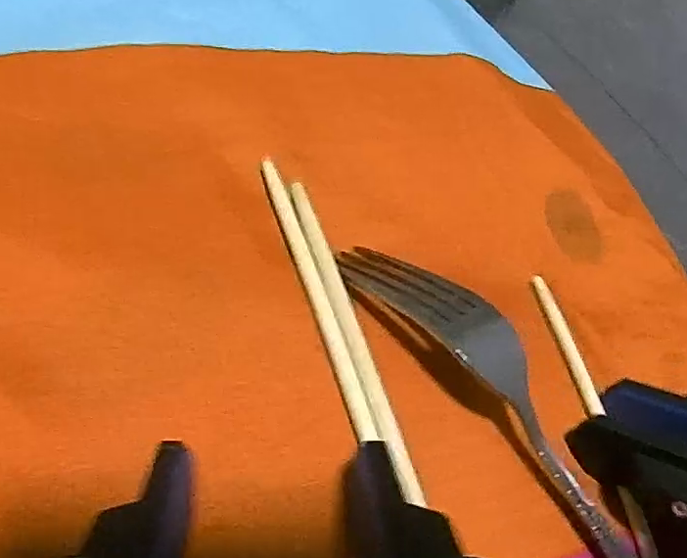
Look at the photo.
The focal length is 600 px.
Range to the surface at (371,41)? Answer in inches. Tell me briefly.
The camera is 9.2 inches from the surface at (371,41).
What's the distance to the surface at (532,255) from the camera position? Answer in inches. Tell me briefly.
It's roughly 7.7 inches from the lens.
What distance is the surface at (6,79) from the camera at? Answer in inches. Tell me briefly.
Somewhere near 6.5 inches.
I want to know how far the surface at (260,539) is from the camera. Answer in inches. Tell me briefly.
I'd say 4.5 inches.
